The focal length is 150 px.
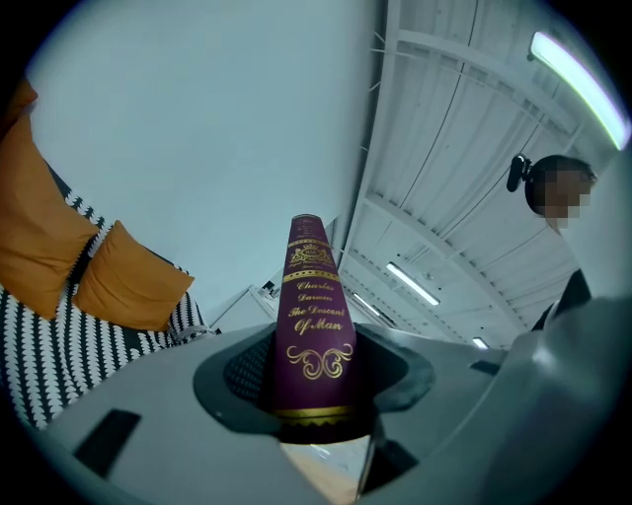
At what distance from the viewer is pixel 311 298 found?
3.96 inches

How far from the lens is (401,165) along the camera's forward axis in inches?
61.03

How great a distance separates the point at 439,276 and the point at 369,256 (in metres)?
1.623

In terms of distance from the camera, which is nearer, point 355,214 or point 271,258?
point 271,258

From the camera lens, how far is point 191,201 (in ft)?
2.046

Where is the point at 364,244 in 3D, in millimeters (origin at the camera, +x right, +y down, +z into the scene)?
(1152, -170, 3282)

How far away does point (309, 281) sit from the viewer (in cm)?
10.9

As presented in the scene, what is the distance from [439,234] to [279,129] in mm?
2285

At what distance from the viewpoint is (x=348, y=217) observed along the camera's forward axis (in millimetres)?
2742

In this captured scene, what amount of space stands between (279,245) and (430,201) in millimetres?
1937

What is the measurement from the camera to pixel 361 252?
3603 millimetres

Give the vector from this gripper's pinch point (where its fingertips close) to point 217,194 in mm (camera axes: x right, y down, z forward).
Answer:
(-552, -375, 618)

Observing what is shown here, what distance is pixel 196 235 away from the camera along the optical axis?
75.5cm

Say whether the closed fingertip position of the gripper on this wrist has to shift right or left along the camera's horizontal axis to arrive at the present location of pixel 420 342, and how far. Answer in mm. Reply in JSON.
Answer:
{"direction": "right", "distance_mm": 50}

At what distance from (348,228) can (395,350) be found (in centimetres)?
316.3

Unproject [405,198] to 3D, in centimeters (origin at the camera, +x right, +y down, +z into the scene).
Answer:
(128.0, -74.4, 184.1)

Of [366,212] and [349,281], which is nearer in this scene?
[366,212]

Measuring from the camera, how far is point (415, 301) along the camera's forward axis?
124.05 inches

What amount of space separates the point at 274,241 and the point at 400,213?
5.874 ft

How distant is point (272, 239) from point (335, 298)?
4.481ft

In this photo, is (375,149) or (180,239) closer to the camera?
(180,239)

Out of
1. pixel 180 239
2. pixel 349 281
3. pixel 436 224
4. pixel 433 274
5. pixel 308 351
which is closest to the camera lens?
pixel 308 351

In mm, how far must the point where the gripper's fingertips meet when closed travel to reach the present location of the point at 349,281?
5530

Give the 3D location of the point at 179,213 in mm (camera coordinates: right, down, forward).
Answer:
(-696, -197, 603)

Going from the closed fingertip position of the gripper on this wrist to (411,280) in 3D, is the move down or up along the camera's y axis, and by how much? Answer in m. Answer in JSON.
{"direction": "down", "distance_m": 0.460}

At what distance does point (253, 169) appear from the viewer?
0.801 meters

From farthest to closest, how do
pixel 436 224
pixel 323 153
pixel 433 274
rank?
pixel 433 274 → pixel 436 224 → pixel 323 153
